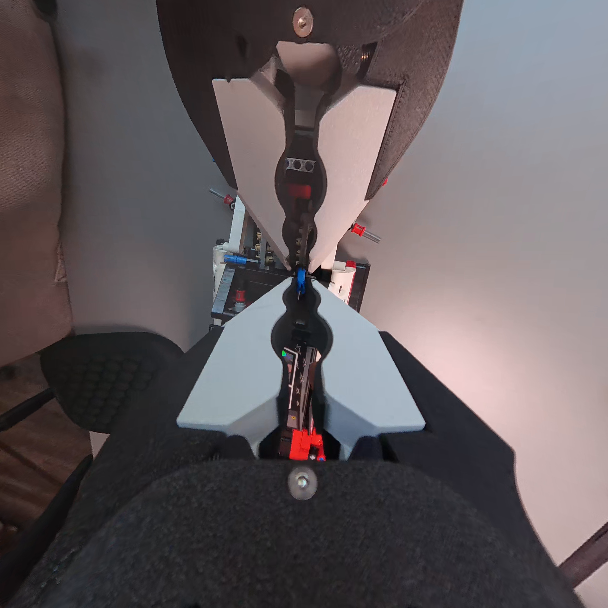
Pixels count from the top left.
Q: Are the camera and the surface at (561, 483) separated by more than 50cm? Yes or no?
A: No
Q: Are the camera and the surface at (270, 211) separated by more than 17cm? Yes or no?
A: No
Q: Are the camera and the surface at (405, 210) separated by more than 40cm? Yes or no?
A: No
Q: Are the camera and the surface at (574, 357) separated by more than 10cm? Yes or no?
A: Yes
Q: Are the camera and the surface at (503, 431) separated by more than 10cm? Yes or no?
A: Yes
